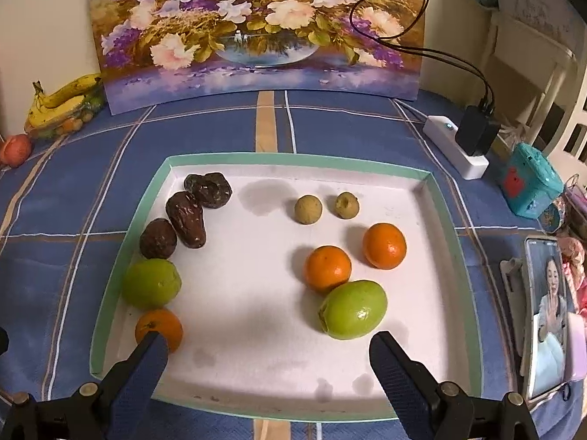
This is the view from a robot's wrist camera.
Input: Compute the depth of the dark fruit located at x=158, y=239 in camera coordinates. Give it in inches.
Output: Looks like 8.1 in.
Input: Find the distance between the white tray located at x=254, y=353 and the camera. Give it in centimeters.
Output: The camera is 18.5 cm from the white tray located at x=254, y=353.
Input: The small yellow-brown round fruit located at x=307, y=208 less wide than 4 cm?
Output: yes
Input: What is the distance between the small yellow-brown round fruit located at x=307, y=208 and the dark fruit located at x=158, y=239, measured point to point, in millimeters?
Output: approx 129 mm
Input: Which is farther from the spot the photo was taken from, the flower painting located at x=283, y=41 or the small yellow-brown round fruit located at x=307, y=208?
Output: The flower painting.
